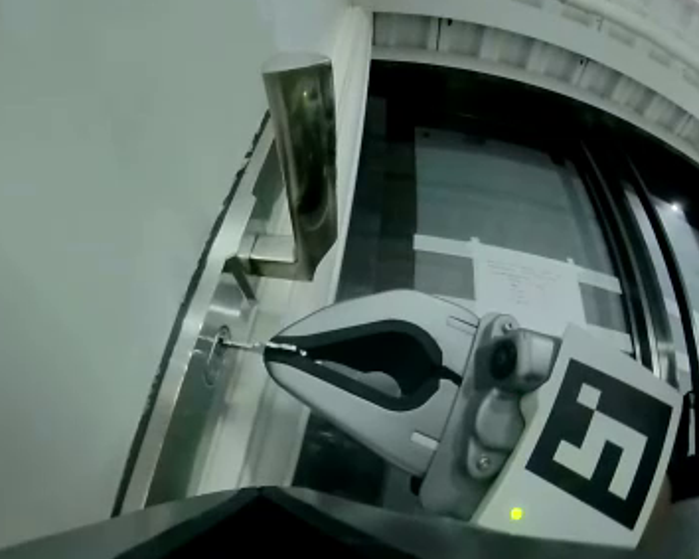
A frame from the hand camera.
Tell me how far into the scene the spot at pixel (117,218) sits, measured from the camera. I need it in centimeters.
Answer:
9.2 centimeters
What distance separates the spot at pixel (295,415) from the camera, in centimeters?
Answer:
26.4 centimeters
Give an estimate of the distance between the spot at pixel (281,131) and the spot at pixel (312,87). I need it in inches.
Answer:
0.8 inches
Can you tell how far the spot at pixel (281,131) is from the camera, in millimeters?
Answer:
116 millimeters
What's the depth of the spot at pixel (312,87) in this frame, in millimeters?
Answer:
103 millimeters
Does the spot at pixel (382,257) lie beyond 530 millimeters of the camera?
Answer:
yes
